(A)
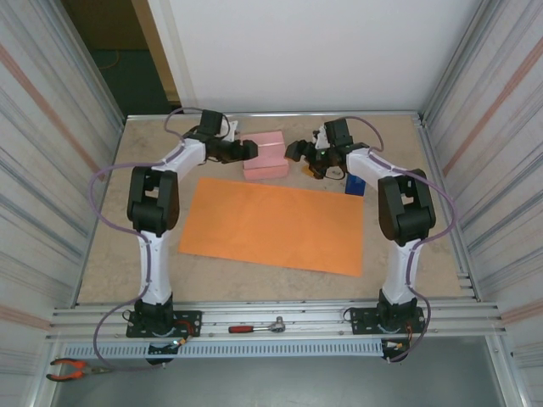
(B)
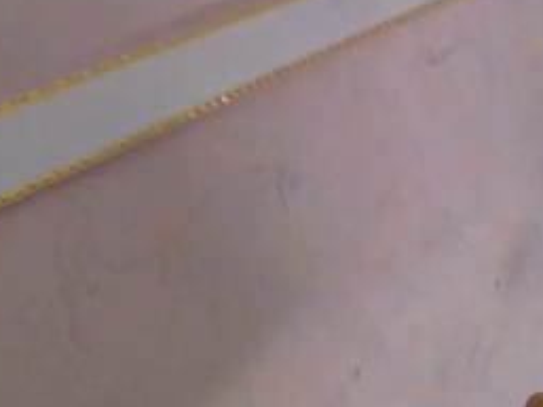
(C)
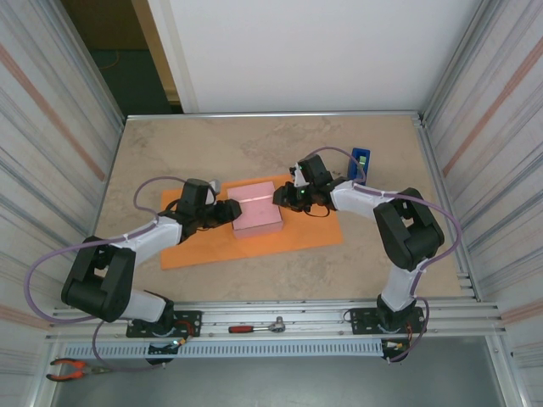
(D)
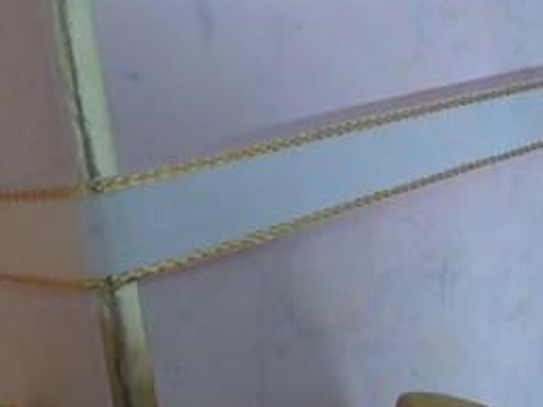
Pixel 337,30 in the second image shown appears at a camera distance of 11.7 centimeters.
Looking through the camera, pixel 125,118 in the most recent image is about 7.6 centimeters away.
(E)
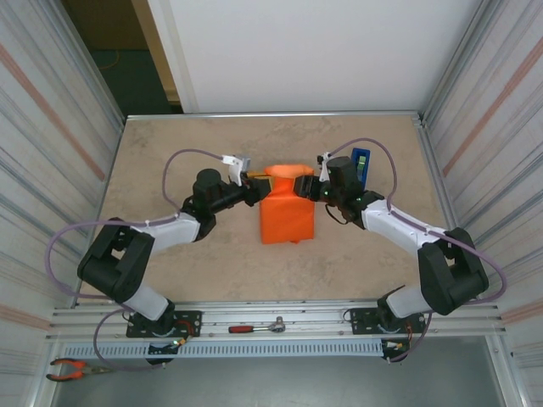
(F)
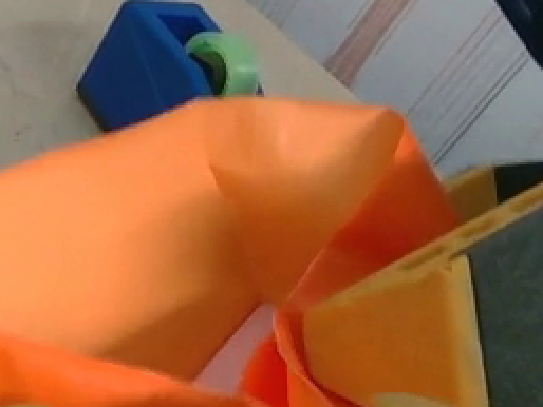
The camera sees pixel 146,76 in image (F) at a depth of 42.0 centimeters.
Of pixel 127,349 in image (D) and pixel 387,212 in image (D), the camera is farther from pixel 387,212 in image (D).
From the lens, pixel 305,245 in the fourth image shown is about 9.2 centimeters away.
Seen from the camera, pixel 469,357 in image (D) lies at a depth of 11.3 centimeters.
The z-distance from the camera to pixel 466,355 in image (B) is 13.1 centimeters.
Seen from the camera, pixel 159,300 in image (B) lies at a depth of 9.7 centimeters.
